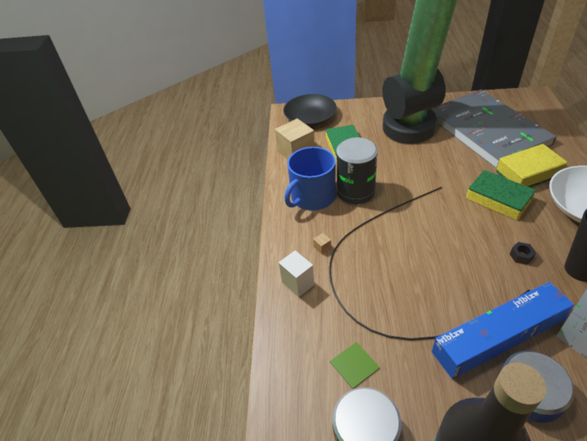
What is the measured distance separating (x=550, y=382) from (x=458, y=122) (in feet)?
1.96

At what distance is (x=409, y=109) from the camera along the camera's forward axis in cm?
93.5

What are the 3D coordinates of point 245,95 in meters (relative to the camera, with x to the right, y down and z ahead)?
(-0.301, -0.785, 2.858)

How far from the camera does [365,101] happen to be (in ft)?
3.71

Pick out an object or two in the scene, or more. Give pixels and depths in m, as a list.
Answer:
- sponge (531, 165): 0.865 m
- cube (293, 137): 0.947 m
- block (296, 273): 0.709 m
- mug (311, 187): 0.835 m

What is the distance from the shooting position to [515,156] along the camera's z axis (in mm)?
886

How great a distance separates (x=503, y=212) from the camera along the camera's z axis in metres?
0.83

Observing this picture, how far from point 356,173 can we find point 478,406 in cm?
50.6

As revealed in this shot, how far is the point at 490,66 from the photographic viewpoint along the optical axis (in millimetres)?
2360

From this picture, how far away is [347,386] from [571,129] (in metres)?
0.77

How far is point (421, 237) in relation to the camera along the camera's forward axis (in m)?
0.81

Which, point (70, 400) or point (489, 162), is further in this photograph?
point (70, 400)

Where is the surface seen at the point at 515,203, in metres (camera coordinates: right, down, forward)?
(0.393, -0.029, 0.808)

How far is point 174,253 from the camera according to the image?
1.98m

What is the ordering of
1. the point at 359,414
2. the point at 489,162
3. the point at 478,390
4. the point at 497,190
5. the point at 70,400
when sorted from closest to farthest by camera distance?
the point at 359,414 → the point at 478,390 → the point at 497,190 → the point at 489,162 → the point at 70,400

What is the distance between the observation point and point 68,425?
1494 mm

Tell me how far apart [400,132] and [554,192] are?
1.041ft

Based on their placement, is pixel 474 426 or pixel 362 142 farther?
pixel 362 142
